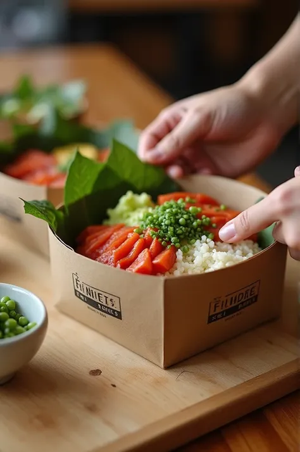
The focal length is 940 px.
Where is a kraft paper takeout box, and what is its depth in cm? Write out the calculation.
Pixel: (173, 299)
Opposite edges: (59, 309), (283, 276)
Apparent span = √((283 - 59)² + (309 - 276)²) = 226 px
Actual span ≈ 17.0 cm
Depth = focal length × actual span / apparent span = 940 × 17.0 / 226 = 70.7 cm
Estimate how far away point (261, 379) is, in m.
0.688
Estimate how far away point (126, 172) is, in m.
0.845
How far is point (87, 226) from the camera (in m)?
0.806
